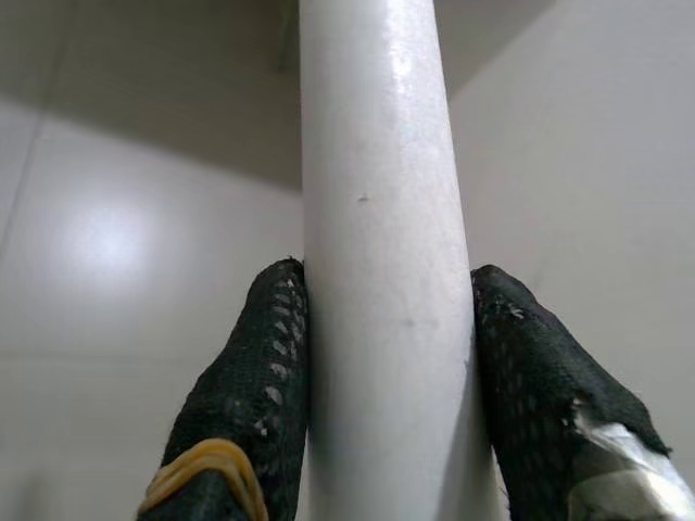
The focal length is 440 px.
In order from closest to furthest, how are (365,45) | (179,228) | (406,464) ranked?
1. (406,464)
2. (365,45)
3. (179,228)

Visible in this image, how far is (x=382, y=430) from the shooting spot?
0.236 ft

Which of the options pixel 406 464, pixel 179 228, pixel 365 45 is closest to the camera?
pixel 406 464

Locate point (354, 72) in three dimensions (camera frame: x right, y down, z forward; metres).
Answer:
(0.003, -0.037, 0.091)

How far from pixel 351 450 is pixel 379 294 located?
0.087 ft

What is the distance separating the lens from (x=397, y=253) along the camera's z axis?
80 mm

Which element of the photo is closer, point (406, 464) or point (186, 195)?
point (406, 464)

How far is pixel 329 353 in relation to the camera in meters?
0.079

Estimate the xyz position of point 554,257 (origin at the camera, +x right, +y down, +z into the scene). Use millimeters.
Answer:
(272, 5, 561)

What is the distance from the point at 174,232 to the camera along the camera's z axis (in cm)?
82.7

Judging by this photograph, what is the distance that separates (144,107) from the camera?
866 mm

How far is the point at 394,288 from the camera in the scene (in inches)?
3.08

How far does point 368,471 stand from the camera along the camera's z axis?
2.79 inches

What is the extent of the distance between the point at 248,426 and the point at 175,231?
0.829m

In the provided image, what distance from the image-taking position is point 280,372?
0.065 metres

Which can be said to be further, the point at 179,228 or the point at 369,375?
the point at 179,228

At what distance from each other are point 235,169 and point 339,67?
2.837 feet

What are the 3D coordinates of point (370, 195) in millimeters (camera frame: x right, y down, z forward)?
(6, -11, 83)

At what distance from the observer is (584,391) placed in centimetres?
5.8

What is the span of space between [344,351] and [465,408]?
23mm

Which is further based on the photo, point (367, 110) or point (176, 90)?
point (176, 90)

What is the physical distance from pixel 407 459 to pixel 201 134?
926 millimetres
